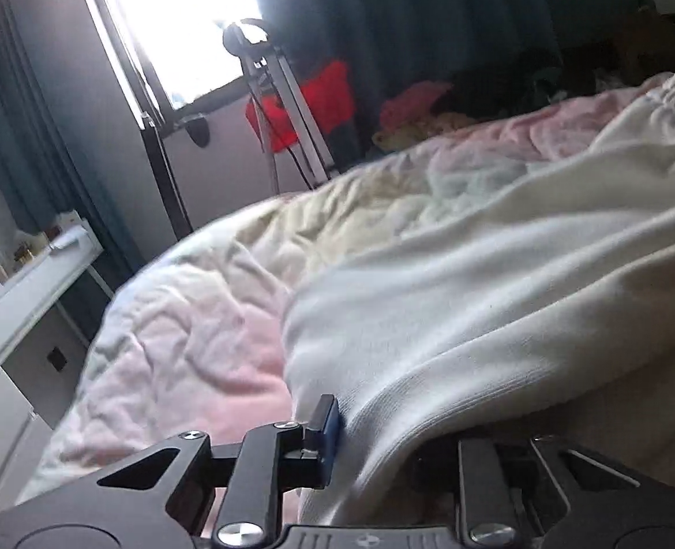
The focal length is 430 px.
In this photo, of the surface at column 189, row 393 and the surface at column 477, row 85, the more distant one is the surface at column 477, row 85.
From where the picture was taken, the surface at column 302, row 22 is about 1441mm away.
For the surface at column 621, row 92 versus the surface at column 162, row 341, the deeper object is the surface at column 621, row 92.
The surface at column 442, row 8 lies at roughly 1437mm from the camera.
